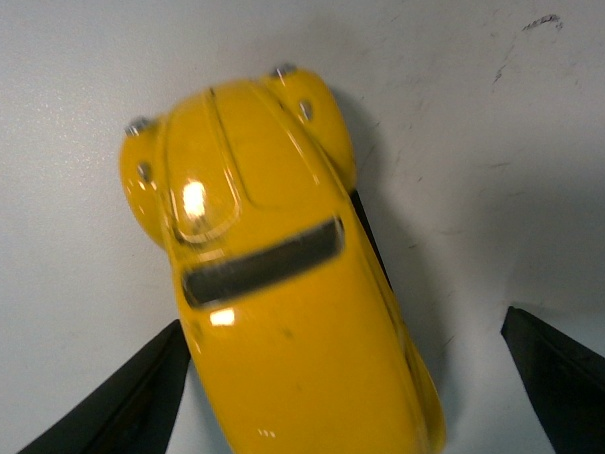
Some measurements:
how far away is the beetle at pixel 275,292 from the camera in this shot
(in cm) No need to be exact.
7
As seen in the photo, which lies farther from the camera: the spot at 375,378 or the spot at 129,265?
spot at 129,265
What distance is there between the beetle at pixel 275,292 and the spot at 492,241? (in cm) No need to be exact.
6
